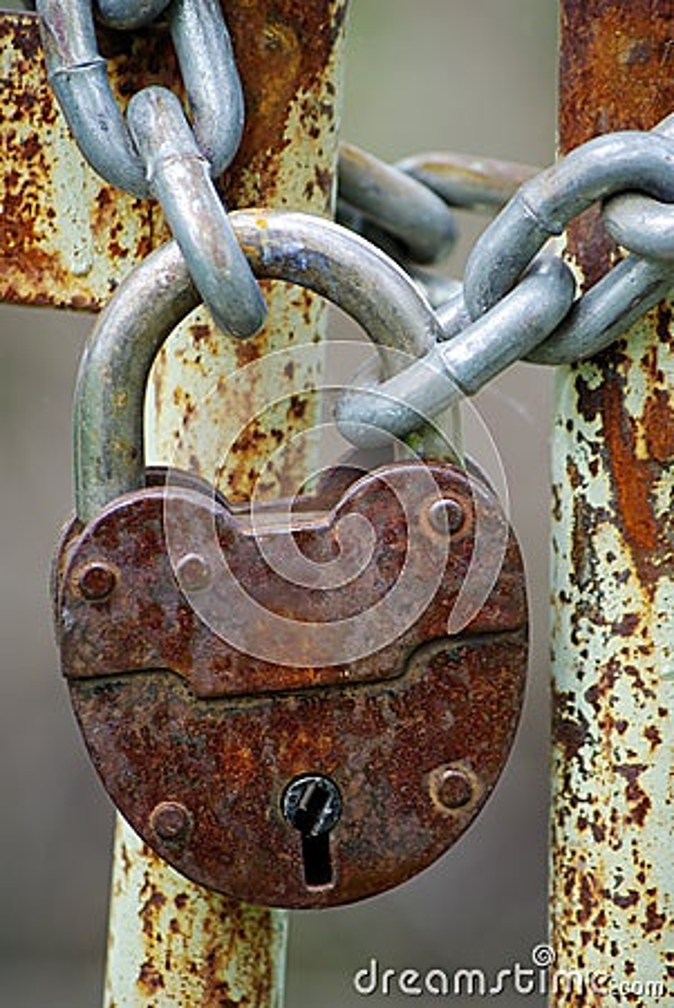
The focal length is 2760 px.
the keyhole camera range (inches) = 18.7
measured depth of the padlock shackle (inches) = 18.1
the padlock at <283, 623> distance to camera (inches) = 18.4
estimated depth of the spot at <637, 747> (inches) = 19.0
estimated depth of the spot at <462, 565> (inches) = 18.4
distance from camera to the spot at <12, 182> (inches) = 19.7
